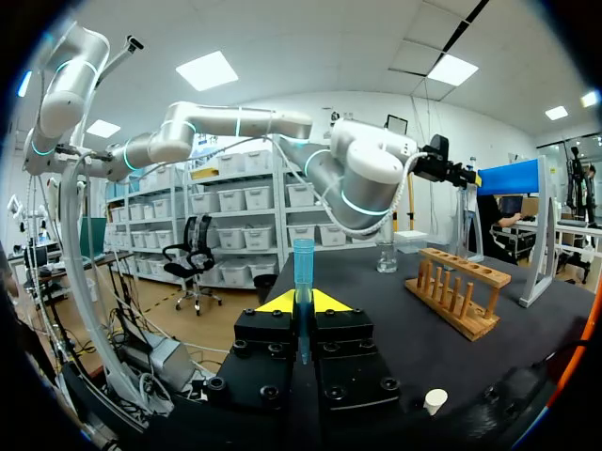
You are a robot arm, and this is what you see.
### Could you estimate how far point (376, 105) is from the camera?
2.383 meters from the camera.

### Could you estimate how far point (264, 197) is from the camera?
2.034 meters from the camera.

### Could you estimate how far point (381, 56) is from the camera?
1.568 meters from the camera.

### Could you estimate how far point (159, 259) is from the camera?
2.270 meters from the camera.

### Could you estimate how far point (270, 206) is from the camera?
2.069 meters from the camera.

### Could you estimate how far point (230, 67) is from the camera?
1.635 meters from the camera.

